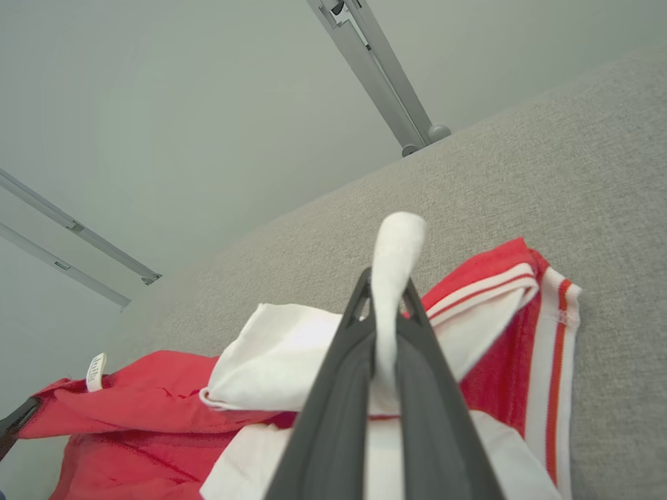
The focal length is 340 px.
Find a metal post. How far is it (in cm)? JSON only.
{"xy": [379, 77], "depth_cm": 58.4}
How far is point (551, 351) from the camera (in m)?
0.144
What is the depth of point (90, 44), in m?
0.608
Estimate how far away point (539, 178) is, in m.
0.219
